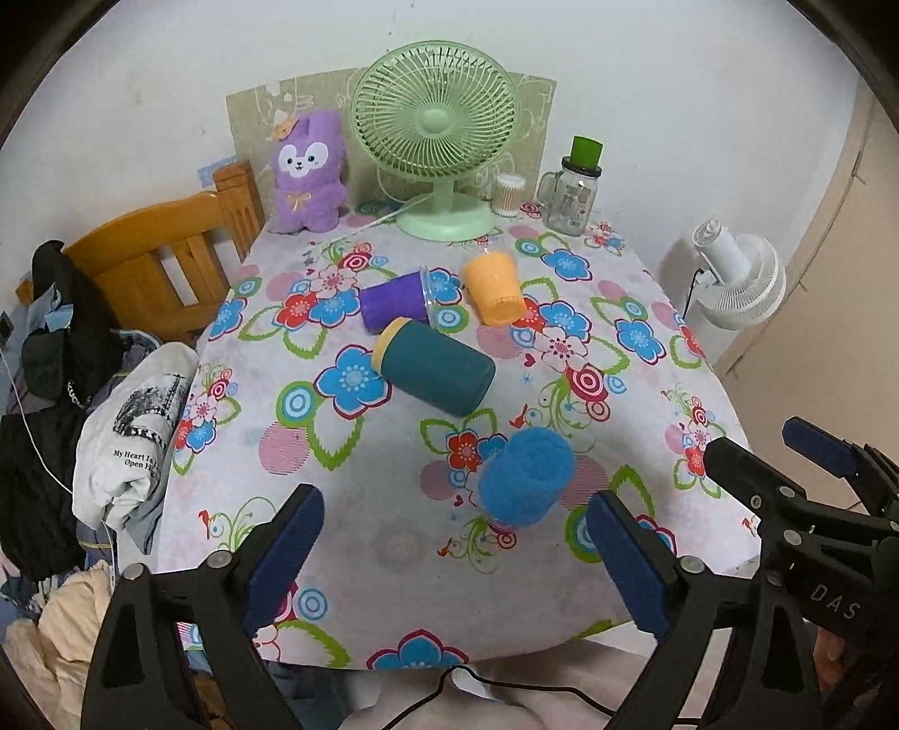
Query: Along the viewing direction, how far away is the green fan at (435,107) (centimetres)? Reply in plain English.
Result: From the lens, the green fan at (435,107) is about 30.9 cm away.
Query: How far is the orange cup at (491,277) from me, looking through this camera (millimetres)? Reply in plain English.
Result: The orange cup at (491,277) sits 383 mm from the camera.
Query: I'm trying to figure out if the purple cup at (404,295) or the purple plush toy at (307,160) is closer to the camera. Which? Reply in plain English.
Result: In this photo, of the purple cup at (404,295) and the purple plush toy at (307,160), the one closer to the camera is the purple cup.
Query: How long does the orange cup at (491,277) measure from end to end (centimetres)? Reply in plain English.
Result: The object referred to as the orange cup at (491,277) is roughly 9.1 cm long.
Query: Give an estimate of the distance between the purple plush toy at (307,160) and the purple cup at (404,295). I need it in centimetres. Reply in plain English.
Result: The straight-line distance between the purple plush toy at (307,160) and the purple cup at (404,295) is 34.5 cm.
